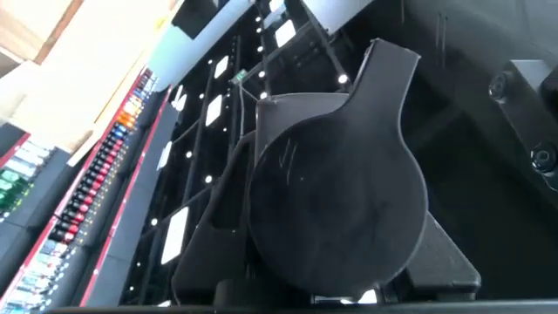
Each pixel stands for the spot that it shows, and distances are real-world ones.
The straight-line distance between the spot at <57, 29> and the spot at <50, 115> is 9.5 in.
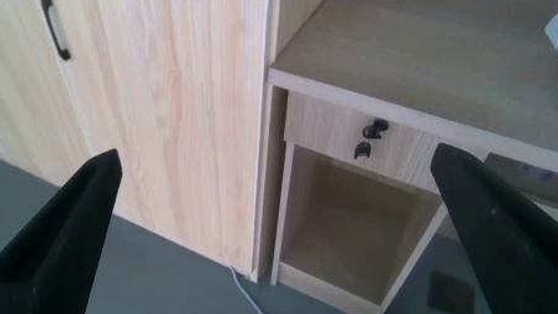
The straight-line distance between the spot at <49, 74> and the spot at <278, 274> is 26.4 in.
